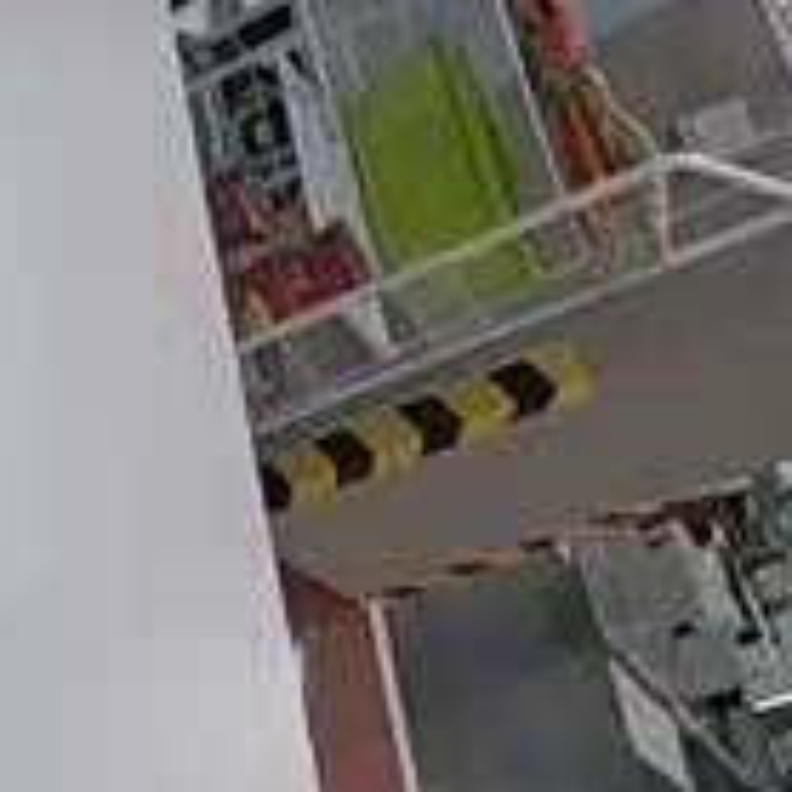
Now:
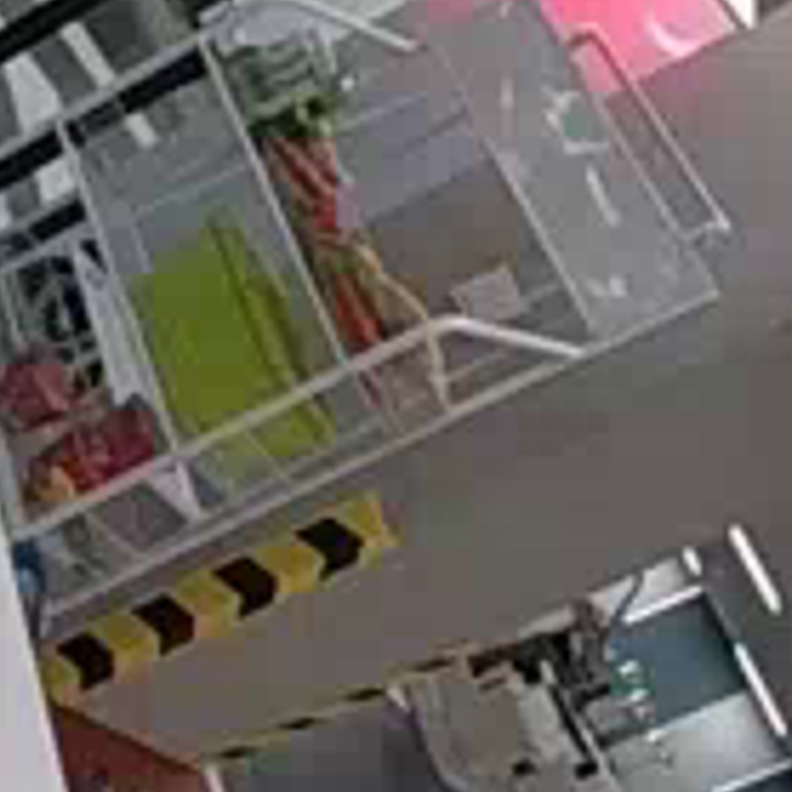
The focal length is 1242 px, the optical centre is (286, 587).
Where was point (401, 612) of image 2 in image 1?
[588, 462]
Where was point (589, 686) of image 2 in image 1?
[761, 552]
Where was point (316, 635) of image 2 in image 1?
[497, 479]
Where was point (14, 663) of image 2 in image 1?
[251, 508]
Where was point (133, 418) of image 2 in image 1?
[334, 245]
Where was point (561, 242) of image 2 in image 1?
out of view
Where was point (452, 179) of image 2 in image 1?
out of view
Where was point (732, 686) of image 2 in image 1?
out of view
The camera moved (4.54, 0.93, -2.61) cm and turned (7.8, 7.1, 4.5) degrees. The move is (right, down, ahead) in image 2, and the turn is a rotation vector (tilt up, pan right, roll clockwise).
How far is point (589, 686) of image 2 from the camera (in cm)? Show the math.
Same point in image 1: (761, 552)
Lens distortion: small
Without the rotation = (761, 552) rotated by (-7.8, -7.1, -4.5) degrees = (596, 690)
Disparity in x = 596 − 589 = 7 px, too small to triangulate
Depth ≈ 880.2 cm
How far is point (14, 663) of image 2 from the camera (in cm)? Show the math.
Same point in image 1: (251, 508)
Lens distortion: small
Without the rotation = (251, 508) rotated by (-7.8, -7.1, -4.5) degrees = (96, 687)
Disparity in x = 96 − 14 = 82 px
Pixels from centre = 96 − 286 = -190 px
Depth = (focal length × move right − pixels from centre × move ahead) ÷ disparity = (1242 × 4.54 − (-190) × (-2.61)) ÷ 82 = (5638.68 − 495.9) ÷ 82 = 5142.78 ÷ 82 = 62.7 cm
